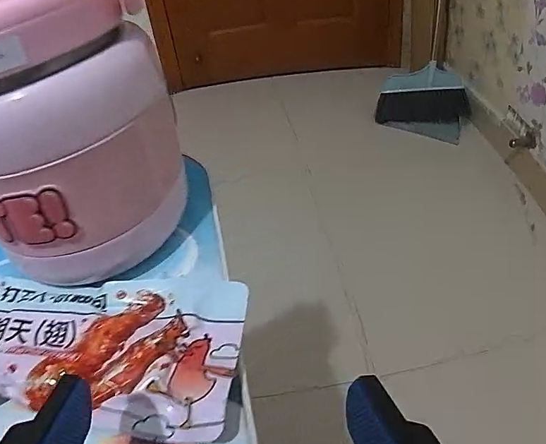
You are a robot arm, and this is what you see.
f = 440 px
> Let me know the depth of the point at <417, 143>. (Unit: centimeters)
approx. 120.3 cm
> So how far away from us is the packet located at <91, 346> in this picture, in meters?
approx. 0.154 m
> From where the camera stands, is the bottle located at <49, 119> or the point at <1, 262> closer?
the bottle located at <49, 119>
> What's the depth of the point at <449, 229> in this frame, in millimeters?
approx. 956 mm
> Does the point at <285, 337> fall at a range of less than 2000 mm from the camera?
yes
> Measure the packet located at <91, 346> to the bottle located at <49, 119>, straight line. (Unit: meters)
approx. 0.088 m
